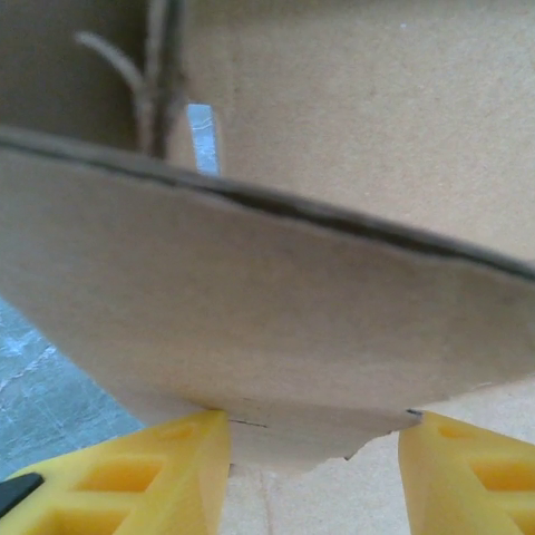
Operator: Going by the picture from the wrist, should the gripper shift up or shift down to point at the cardboard at column 311, row 320?
Robot: Up
Operator: The cardboard at column 311, row 320 — depth?
Robot: Approx. 5.7 cm
